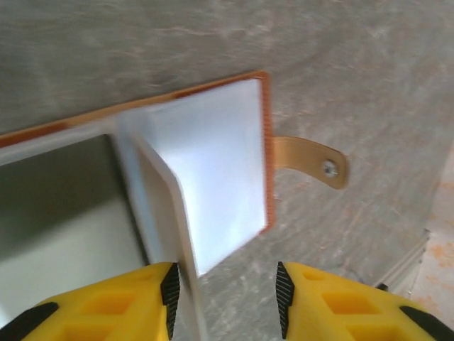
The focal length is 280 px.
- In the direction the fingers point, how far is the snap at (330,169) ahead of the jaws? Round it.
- 7 centimeters.
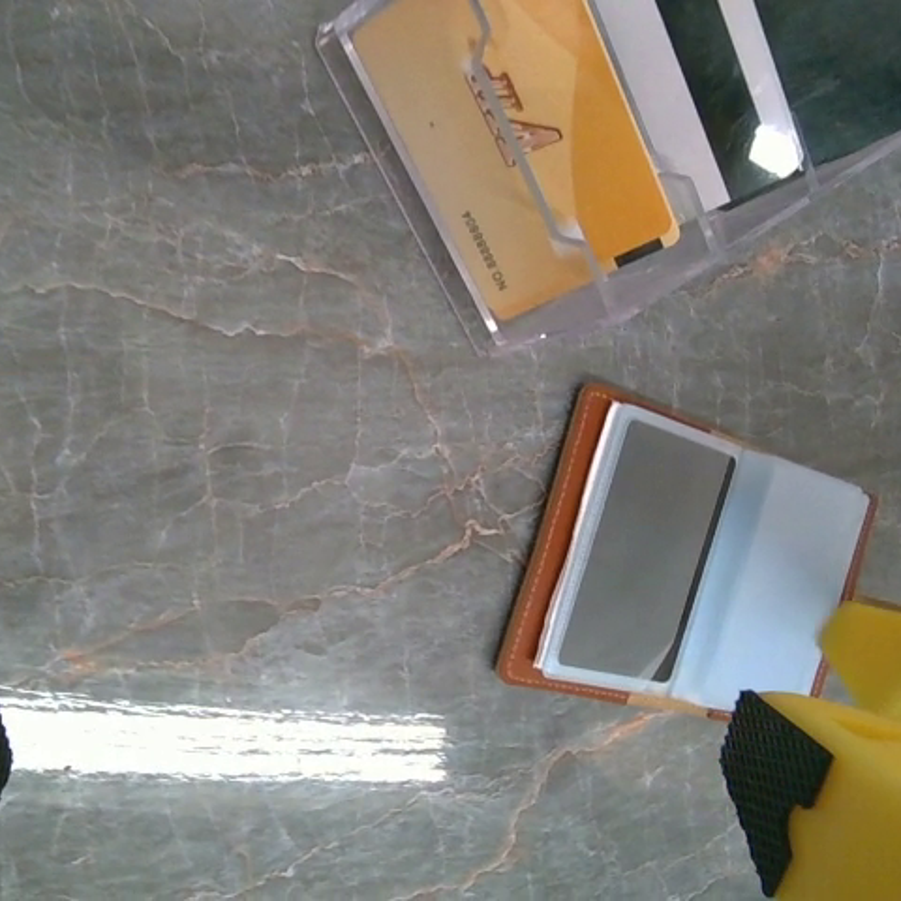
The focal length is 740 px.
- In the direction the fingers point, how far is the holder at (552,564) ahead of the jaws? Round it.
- 14 centimeters.
